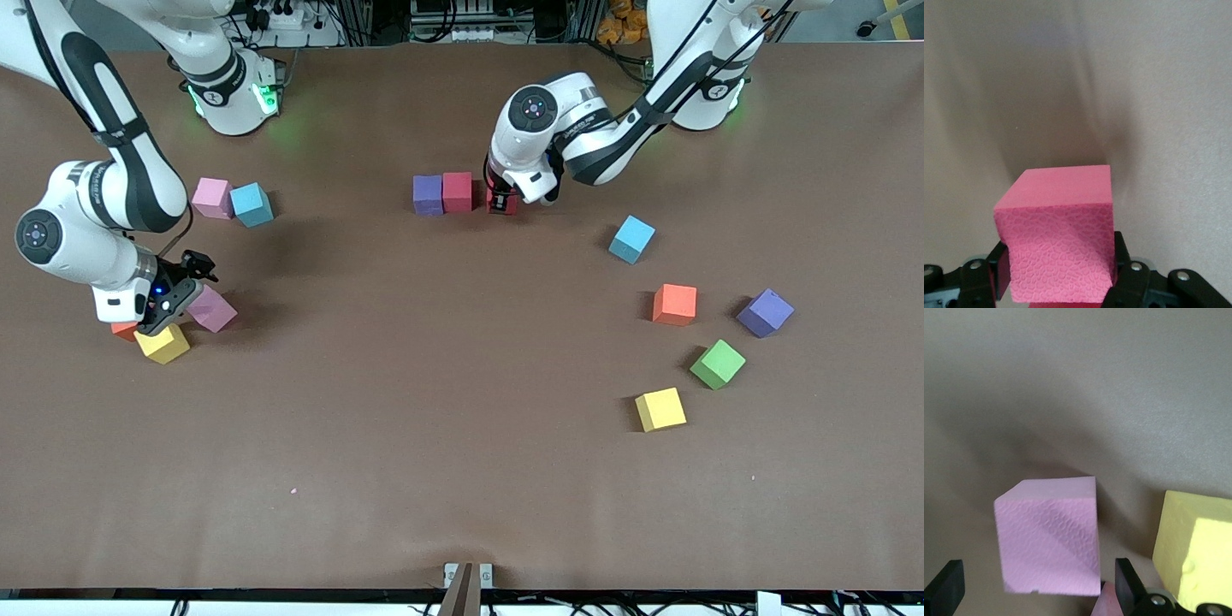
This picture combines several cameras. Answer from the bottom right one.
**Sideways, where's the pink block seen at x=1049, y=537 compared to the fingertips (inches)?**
0.3 inches to the right

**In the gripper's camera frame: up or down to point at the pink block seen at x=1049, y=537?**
Up

